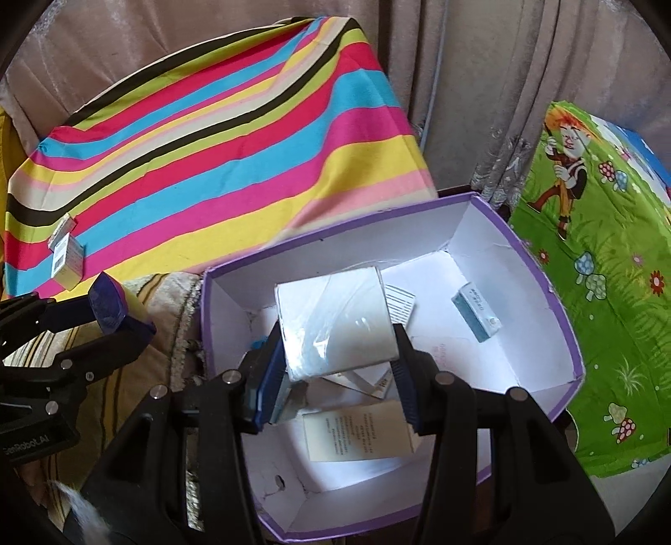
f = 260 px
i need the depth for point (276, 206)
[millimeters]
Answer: 251 millimetres
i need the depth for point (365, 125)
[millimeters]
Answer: 240 millimetres
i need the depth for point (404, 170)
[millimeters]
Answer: 255 millimetres
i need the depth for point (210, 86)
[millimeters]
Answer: 461 millimetres
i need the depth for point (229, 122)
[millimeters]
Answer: 368 millimetres
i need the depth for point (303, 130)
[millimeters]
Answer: 295 millimetres
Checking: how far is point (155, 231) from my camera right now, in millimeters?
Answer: 246 millimetres
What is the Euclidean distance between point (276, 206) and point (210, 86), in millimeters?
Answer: 489 millimetres
